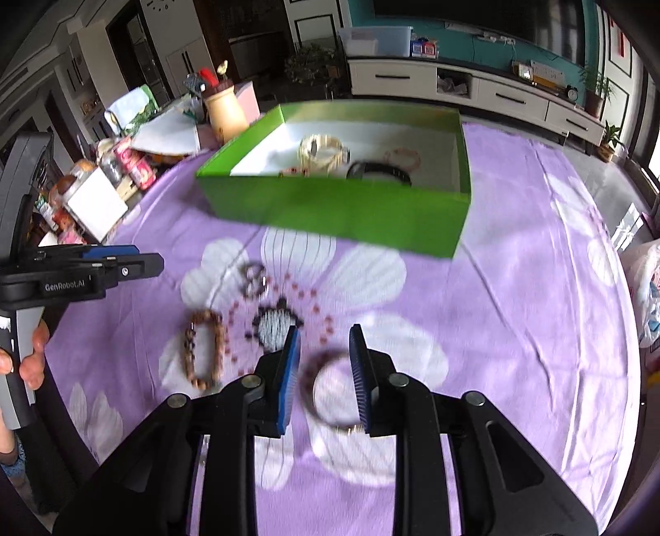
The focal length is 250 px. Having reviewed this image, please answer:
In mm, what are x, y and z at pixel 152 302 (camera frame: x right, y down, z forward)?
(-199, 38, 241)

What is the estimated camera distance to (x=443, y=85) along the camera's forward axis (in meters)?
1.260

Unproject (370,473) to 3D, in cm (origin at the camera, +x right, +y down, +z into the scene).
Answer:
(2.9, 13.7, 12.7)

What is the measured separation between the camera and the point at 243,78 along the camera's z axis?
2.268 metres

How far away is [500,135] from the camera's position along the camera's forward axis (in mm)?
350

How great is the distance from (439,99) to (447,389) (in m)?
1.838

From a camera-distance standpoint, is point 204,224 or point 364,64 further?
point 364,64

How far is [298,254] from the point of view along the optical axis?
0.811 ft

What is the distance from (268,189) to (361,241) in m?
0.101

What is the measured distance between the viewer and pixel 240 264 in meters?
0.252

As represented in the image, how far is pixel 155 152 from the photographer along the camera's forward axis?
0.354 meters

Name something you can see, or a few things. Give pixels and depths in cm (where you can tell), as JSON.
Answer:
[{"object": "metal bangle", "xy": [330, 386]}, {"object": "brown bead bracelet", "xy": [204, 351]}, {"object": "green box", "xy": [338, 206], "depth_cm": 21.1}, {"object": "pink bead bracelet", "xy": [402, 157]}]

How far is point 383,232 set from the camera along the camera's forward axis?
0.217 meters

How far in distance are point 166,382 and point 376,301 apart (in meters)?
0.205

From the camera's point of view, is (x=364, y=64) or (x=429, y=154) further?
(x=364, y=64)

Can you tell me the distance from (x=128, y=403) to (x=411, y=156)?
0.456 metres

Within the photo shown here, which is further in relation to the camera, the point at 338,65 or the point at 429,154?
the point at 338,65

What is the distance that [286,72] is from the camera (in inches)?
59.05
